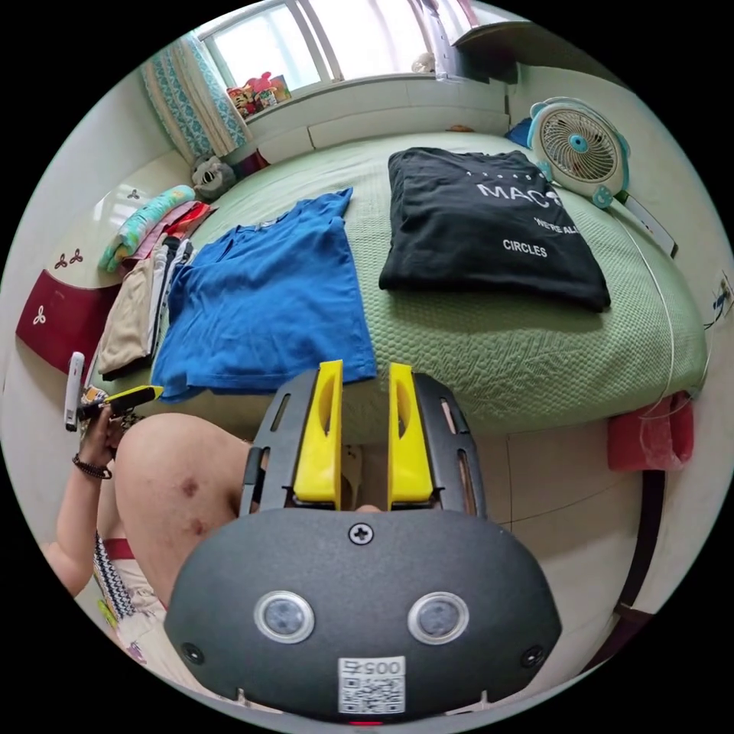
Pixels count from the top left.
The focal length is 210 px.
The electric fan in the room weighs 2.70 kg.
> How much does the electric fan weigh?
The electric fan weighs 2.70 kg.
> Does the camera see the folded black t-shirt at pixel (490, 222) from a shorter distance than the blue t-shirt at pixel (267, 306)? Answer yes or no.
yes
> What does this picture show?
A fisheye view of a bedroom shows a gripper with yellow fingers facing a bed with clothes laid out on it, while a person sits beside it holding another device.
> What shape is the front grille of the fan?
Round
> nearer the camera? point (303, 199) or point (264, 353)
point (264, 353)
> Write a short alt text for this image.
A yellow-fingered gripper in front of a bed with clothes on it.
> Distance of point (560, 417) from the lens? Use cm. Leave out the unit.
18.6
